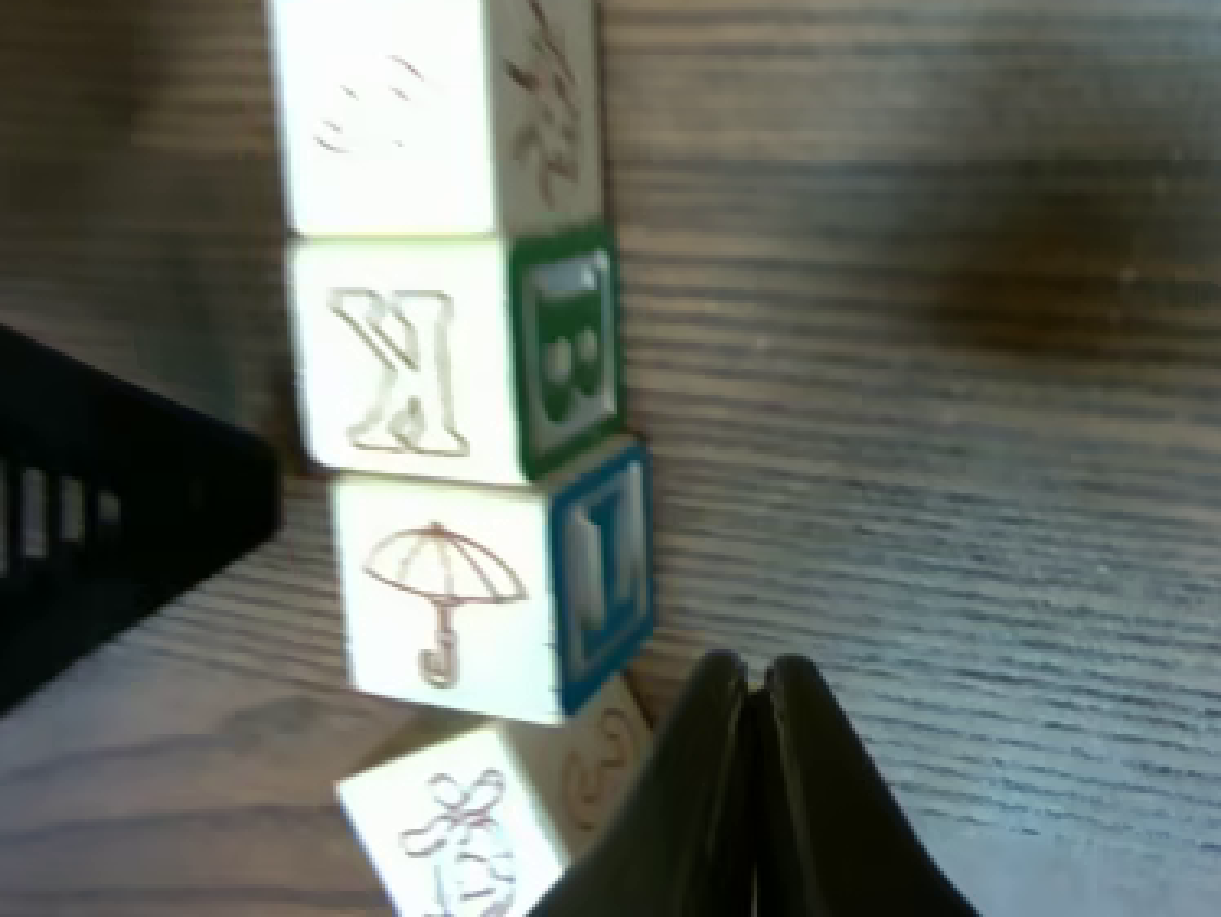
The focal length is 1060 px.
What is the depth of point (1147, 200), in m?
0.125
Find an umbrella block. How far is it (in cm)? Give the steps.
Position in the image: (491, 575)
Edge pixels: (345, 605), (647, 575)
Size in pixels = sqrt((647 - 345)**2 + (605 - 575)**2) = 303 px
Real size ~ 3.9 cm
Depth = focal length * real size / size in pixels = 1060 * 3.9 / 303 = 13.6 cm
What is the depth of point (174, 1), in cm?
16.5
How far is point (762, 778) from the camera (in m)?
0.078
